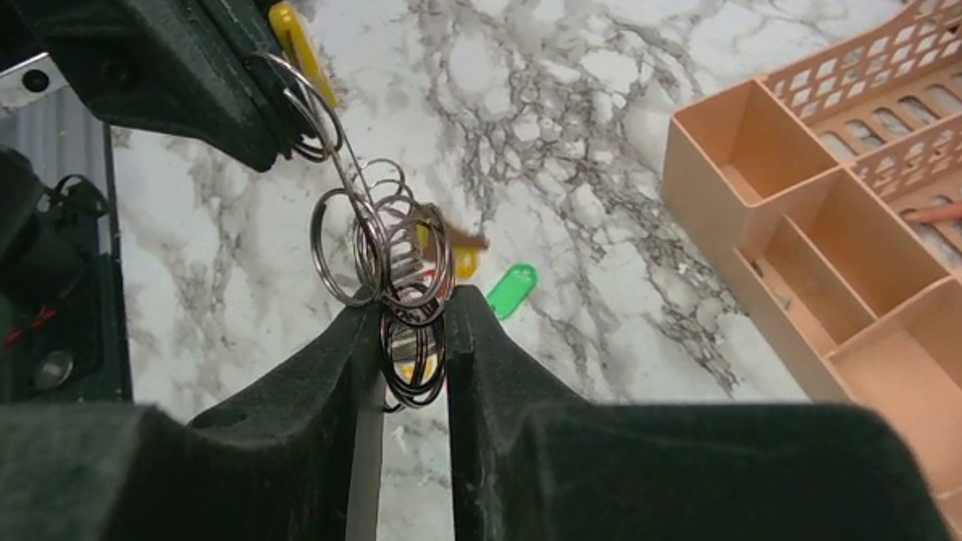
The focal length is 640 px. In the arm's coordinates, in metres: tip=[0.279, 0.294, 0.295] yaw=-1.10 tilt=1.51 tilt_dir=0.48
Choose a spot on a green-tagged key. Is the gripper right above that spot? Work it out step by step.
Green-tagged key: at (518, 280)
Where the gripper would land: (515, 519)
Offset right in the picture ≈ 0.014 m
Offset up in the picture ≈ 0.156 m
Picture right, in the arm's axes = (cos(yaw), sin(yaw)) = (cos(-1.10), sin(-1.10)) = (0.454, -0.891)
Picture up, in the arm's axes = (-sin(yaw), cos(yaw)) = (0.891, 0.454)
Move = offset right × picture right + offset up × picture up = 0.014 × (0.454, -0.891) + 0.156 × (0.891, 0.454) = (0.145, 0.058) m
New position = tip + move = (0.279, 0.294) + (0.145, 0.058) = (0.424, 0.352) m
Length of the move = √(0.145² + 0.058²) = 0.156 m
Lined up (within 0.02 m)? 0.156 ≥ 0.02, so no
